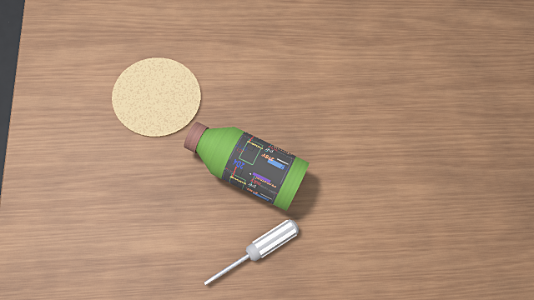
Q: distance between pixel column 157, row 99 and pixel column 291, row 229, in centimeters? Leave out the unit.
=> 20.6
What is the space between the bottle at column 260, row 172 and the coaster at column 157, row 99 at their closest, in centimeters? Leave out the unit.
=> 2.0
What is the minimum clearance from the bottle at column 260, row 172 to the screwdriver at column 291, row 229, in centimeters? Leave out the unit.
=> 1.0
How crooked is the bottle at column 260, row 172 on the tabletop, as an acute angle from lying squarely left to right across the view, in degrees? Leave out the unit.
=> 26
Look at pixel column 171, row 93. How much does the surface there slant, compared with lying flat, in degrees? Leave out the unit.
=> 0
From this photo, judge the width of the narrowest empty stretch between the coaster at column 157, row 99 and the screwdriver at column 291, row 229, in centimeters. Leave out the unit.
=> 14.5
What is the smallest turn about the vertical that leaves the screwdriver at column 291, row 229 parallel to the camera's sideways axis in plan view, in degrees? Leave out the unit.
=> 33
